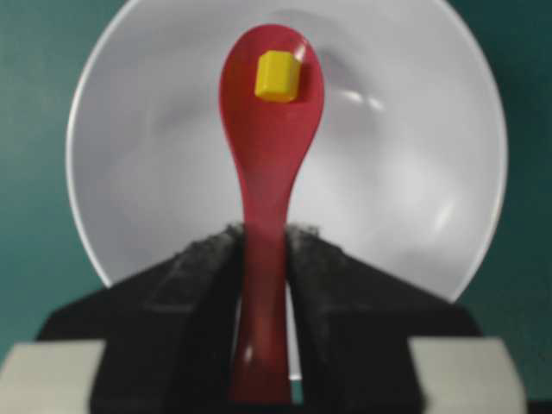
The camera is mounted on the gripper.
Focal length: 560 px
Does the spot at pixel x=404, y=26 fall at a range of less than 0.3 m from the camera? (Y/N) Y
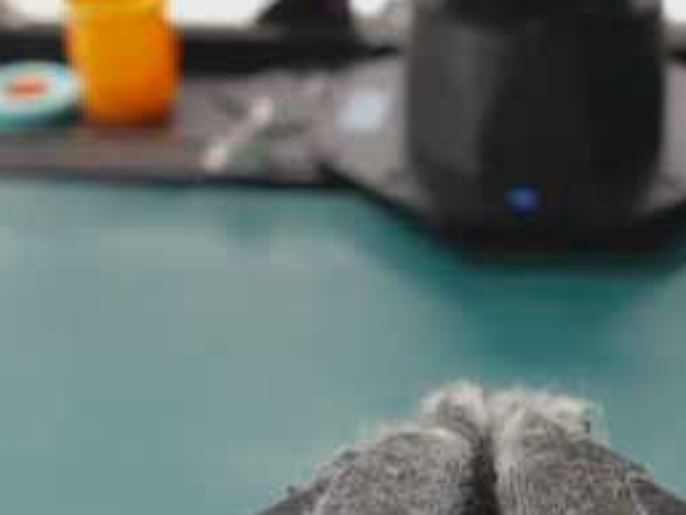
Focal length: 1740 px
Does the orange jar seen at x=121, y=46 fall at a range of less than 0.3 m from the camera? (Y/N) N
